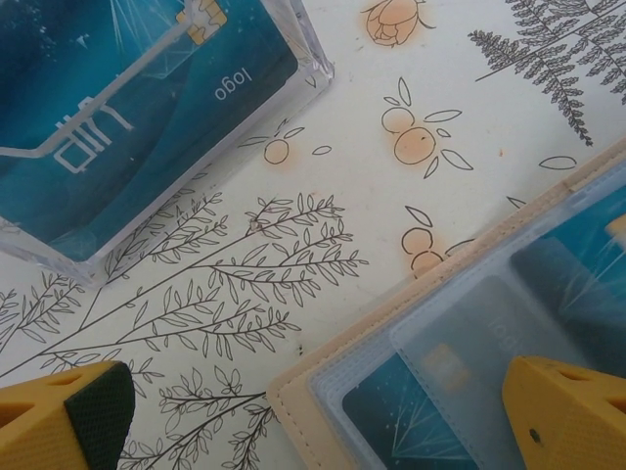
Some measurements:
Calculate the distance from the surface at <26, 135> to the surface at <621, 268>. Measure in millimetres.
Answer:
153 millimetres
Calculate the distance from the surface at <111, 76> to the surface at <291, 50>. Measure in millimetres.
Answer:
51 millimetres
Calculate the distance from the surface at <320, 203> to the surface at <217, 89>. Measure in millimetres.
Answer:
44 millimetres
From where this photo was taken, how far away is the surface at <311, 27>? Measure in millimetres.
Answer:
124 millimetres
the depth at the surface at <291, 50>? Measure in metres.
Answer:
0.116 metres
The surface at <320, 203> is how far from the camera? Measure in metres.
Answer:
0.119 metres
